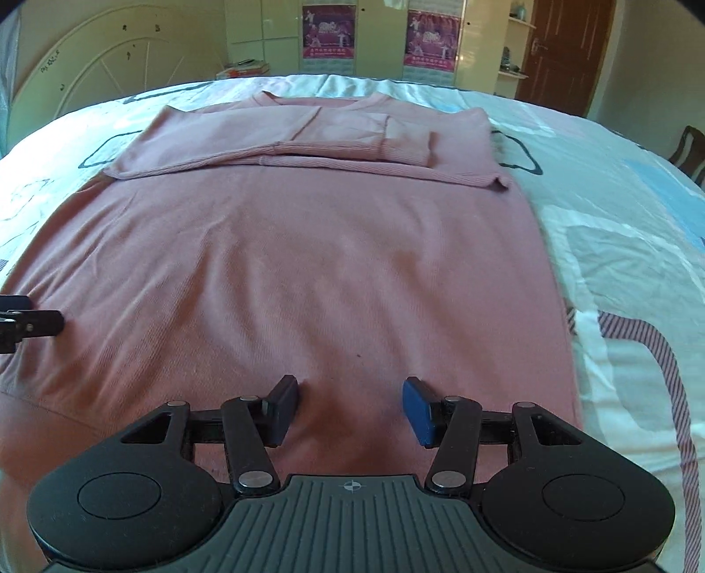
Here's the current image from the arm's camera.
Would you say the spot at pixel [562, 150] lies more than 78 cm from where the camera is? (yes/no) No
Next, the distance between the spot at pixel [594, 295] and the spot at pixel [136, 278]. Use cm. 34.7
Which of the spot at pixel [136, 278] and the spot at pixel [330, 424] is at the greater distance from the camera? spot at pixel [136, 278]
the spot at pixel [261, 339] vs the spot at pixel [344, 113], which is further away spot at pixel [344, 113]
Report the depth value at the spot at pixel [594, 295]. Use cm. 20.8
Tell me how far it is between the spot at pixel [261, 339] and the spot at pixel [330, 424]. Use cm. 6.1
